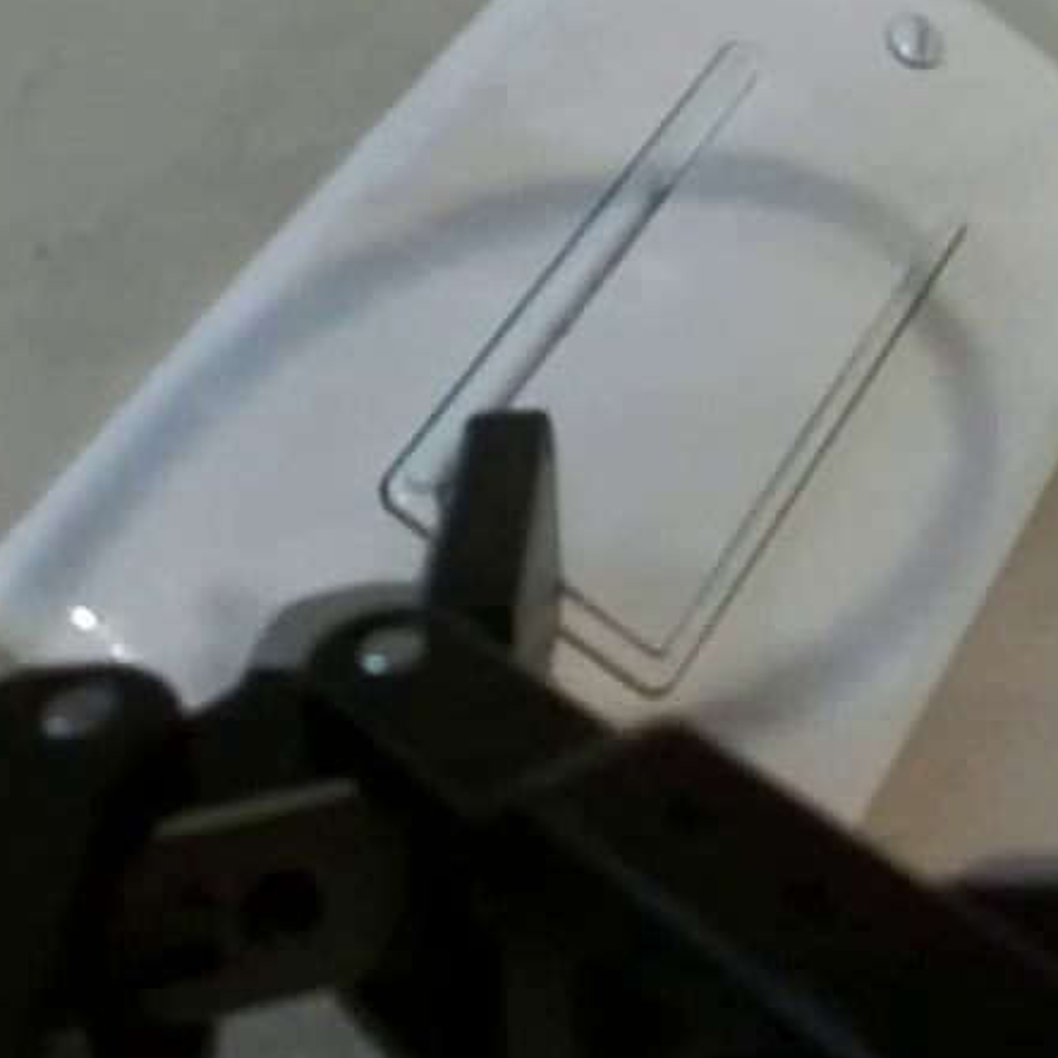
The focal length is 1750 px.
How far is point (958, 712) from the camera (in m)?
0.18
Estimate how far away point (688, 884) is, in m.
0.09
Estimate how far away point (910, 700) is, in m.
0.18
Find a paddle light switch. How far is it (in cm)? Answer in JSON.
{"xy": [726, 345], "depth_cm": 18.3}
